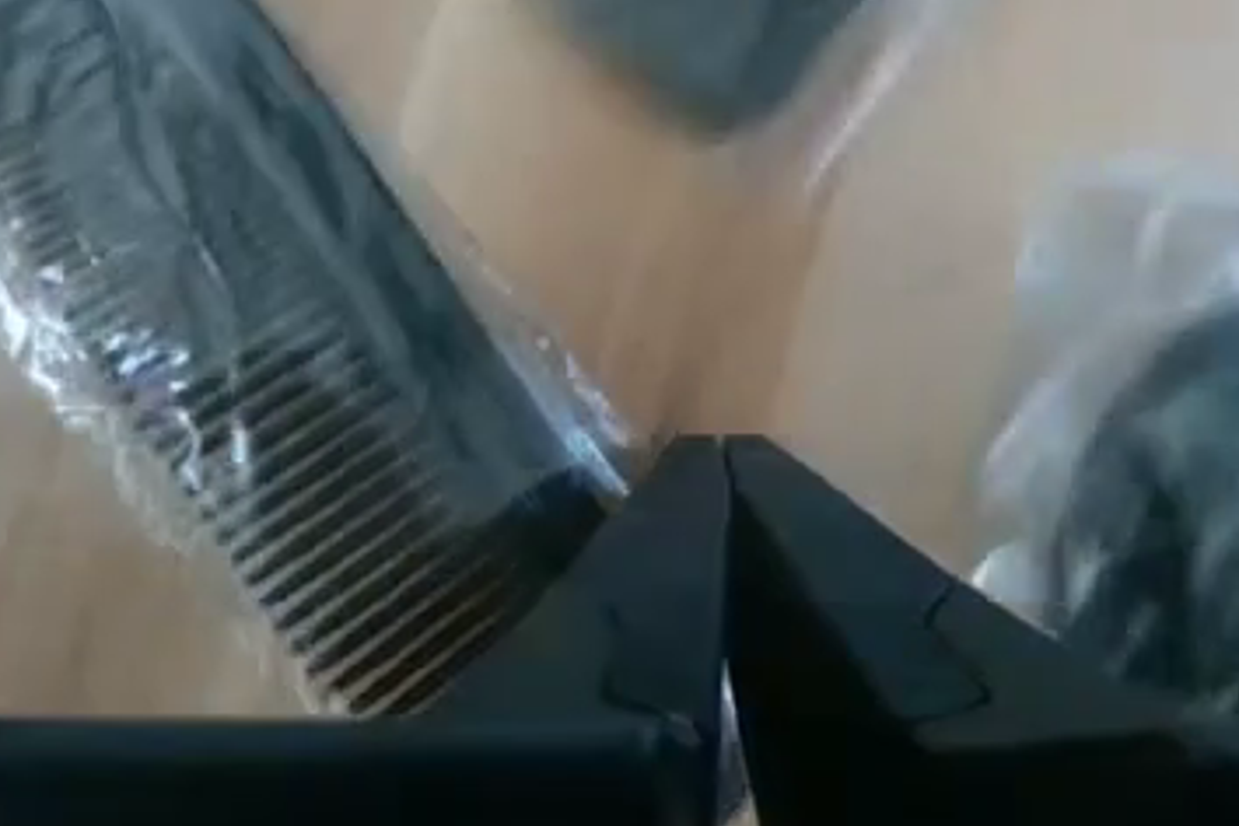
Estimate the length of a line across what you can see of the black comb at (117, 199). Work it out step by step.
Actual size ≈ 3.1 cm
Endpoints: (19, 271), (299, 68)
Size in the image = √((299 - 19)² + (271 - 68)²) = 346 px
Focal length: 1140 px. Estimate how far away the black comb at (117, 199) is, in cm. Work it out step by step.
Distance = focal length · actual size / size in the image = 1140 · 3.1 / 346 = 10.2 cm
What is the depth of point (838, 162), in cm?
11.3
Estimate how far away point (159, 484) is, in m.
0.10
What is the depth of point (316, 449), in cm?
10.5
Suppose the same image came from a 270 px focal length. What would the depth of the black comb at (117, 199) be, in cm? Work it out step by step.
Distance = focal length · actual size / size in the image = 270 · 3.1 / 346 = 2.4 cm
